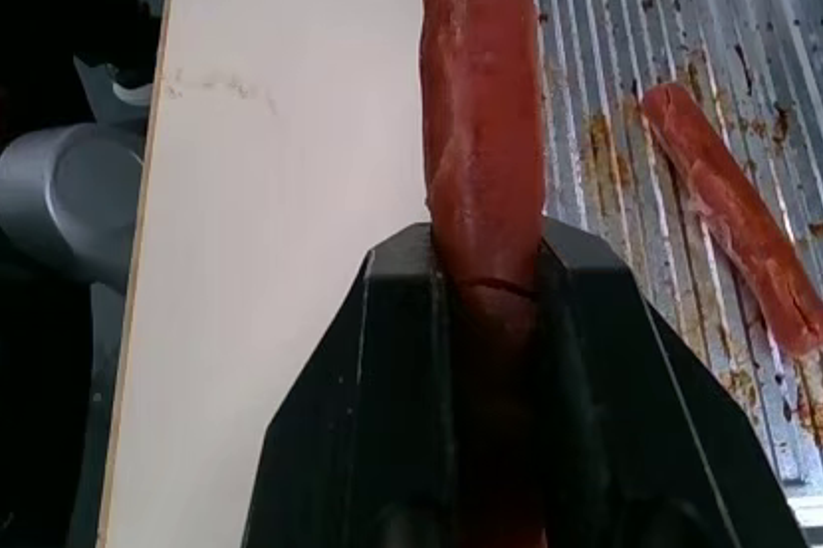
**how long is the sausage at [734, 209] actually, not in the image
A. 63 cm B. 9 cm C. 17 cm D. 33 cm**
B

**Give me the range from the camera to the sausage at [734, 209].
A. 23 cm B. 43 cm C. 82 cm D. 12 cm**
A

